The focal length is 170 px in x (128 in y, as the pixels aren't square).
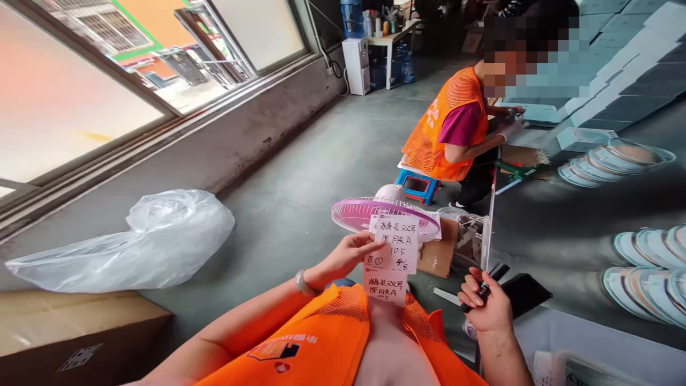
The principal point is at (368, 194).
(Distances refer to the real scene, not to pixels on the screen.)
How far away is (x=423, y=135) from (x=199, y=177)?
2247mm

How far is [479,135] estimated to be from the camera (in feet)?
2.189

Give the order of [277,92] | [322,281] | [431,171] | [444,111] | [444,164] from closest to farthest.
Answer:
[322,281] → [444,111] → [444,164] → [431,171] → [277,92]

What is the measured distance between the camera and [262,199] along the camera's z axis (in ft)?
5.985

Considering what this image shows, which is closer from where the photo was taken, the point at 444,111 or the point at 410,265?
the point at 410,265

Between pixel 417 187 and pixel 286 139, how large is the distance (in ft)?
6.398

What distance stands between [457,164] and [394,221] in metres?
0.793

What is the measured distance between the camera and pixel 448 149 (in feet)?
2.291

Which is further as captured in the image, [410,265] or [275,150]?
[275,150]

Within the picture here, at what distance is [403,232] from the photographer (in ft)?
1.025

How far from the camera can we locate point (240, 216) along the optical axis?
5.487 feet

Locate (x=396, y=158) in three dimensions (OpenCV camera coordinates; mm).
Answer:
(297, -515, 1830)

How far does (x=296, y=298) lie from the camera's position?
0.857 feet

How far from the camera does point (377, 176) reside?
5.767 feet

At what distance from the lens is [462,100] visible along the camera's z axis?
0.580m

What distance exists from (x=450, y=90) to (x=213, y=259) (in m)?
2.063

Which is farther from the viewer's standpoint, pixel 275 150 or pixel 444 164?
pixel 275 150

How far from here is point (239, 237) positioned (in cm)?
146.2

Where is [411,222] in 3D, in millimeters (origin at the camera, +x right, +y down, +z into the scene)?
(81, 69, 320)

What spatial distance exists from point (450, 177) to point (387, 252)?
0.884 m

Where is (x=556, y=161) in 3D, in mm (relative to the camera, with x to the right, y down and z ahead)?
(847, -199, 764)

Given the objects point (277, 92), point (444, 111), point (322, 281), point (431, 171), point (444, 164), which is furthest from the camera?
point (277, 92)

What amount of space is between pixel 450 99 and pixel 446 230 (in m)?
0.747
